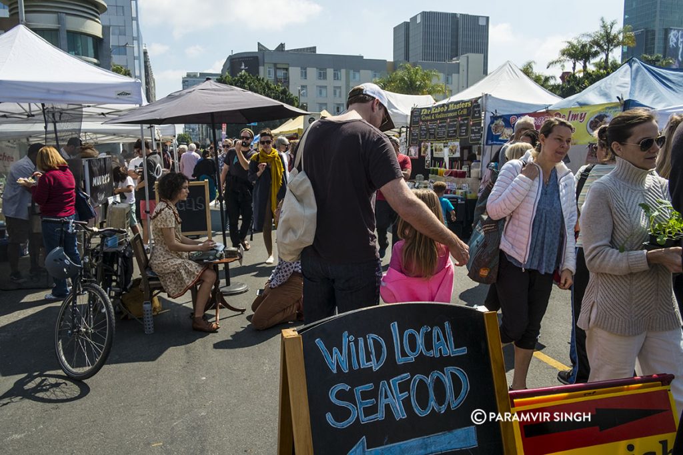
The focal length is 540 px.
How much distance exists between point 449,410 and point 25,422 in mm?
3031

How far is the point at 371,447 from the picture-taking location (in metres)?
2.01

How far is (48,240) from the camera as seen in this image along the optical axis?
6.42 metres

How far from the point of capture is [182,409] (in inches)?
149

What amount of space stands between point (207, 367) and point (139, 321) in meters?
1.28

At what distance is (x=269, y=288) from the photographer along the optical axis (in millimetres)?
5375

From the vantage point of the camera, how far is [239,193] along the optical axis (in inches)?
356

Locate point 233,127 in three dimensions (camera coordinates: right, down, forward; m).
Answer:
(-14.04, -13.09, 70.06)

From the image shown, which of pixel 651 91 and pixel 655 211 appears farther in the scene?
pixel 651 91

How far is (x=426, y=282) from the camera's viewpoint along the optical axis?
3.26 meters

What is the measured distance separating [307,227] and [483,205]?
9.73ft

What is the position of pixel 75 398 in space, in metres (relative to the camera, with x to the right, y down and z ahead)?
(-1.96, 1.26, 3.96)

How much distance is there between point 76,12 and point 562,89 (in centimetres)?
4181

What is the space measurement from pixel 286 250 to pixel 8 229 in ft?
19.4

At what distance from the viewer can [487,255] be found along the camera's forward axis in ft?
12.1

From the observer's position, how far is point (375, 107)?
292 centimetres

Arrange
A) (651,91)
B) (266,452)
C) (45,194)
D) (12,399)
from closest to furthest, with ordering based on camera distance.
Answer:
1. (266,452)
2. (12,399)
3. (45,194)
4. (651,91)

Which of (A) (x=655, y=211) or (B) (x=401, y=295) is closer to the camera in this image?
(A) (x=655, y=211)

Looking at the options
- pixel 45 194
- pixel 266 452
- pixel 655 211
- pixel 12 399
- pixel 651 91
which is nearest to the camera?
pixel 655 211

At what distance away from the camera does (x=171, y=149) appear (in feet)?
102

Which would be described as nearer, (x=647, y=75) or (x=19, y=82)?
(x=19, y=82)

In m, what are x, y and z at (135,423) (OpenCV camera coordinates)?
(-1.37, 1.31, 3.58)

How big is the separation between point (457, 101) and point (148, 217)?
7.30 metres
